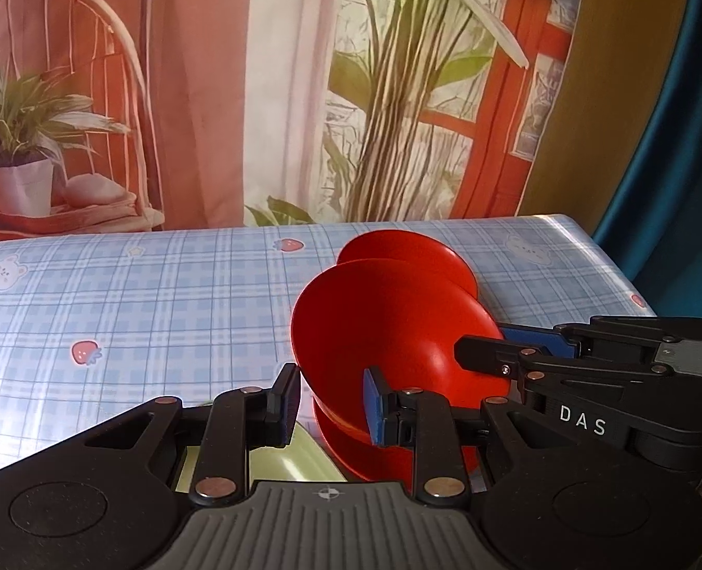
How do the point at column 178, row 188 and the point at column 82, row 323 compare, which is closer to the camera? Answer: the point at column 82, row 323
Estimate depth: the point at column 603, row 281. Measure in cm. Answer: 41.9 cm
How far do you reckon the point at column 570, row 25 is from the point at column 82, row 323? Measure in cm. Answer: 60.1 cm
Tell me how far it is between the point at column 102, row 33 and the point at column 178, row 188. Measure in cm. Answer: 21.3 cm
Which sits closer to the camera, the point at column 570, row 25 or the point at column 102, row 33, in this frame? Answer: the point at column 102, row 33
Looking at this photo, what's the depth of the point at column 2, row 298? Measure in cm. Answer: 27.1 cm
